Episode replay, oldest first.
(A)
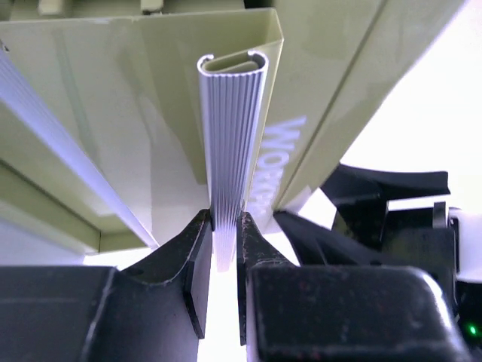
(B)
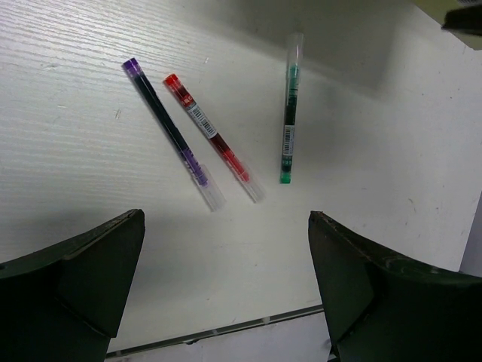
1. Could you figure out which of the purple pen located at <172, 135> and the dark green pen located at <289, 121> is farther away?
dark green pen
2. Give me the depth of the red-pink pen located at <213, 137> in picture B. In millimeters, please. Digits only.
250
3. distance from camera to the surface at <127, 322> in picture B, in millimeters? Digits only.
254
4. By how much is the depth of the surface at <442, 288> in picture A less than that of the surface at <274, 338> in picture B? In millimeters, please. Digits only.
157
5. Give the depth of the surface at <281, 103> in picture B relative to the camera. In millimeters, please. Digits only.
285
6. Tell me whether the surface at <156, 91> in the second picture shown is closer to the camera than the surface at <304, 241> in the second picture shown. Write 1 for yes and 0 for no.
1
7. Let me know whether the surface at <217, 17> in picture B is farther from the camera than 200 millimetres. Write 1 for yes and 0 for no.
1
